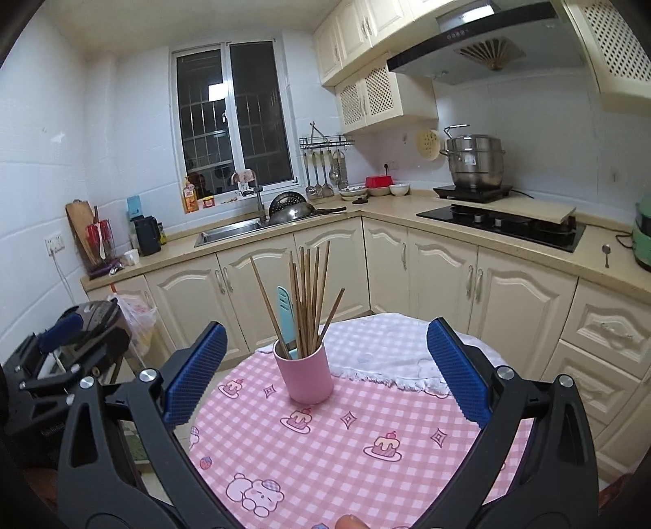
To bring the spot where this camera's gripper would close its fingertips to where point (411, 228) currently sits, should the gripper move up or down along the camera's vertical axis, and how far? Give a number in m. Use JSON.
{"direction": "up", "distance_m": 0.138}

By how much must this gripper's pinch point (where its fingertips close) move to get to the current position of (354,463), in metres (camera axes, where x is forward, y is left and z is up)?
(0.121, -0.036, -0.254)

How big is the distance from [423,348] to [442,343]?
41.2cm

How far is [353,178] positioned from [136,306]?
72.53 inches

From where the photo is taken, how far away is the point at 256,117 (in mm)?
1706

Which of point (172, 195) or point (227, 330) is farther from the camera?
point (172, 195)

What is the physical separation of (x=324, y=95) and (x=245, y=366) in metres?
2.004

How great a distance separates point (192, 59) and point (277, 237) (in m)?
1.667

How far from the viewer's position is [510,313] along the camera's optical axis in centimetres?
70.0

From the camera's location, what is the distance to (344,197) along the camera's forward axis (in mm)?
1910

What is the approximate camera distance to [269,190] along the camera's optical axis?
1859 millimetres

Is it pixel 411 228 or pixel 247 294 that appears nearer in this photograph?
pixel 411 228

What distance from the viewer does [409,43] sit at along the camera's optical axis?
98.7 centimetres

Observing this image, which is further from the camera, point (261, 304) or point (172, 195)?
point (172, 195)

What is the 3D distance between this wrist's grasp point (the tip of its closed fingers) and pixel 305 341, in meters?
0.291

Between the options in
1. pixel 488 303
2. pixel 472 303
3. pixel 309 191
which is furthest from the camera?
pixel 309 191

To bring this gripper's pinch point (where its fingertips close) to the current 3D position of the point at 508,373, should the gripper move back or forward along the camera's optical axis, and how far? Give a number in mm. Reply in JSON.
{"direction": "back", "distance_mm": 67}

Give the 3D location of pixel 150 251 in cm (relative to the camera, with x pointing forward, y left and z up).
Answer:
(125.0, 107.2, -0.4)

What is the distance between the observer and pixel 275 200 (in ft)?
5.314

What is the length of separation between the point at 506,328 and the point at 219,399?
924 millimetres

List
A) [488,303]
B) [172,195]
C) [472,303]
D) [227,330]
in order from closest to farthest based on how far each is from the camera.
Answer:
1. [488,303]
2. [472,303]
3. [227,330]
4. [172,195]

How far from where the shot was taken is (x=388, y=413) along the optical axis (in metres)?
0.326

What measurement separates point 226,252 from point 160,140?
103.3 centimetres

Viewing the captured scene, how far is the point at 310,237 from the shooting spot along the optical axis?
1.403 metres

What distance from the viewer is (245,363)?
0.484 metres

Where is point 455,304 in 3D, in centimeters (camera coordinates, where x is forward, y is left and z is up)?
(96.2, -54.6, -23.1)

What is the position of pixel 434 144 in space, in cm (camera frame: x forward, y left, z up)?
(143.4, -69.8, 69.1)
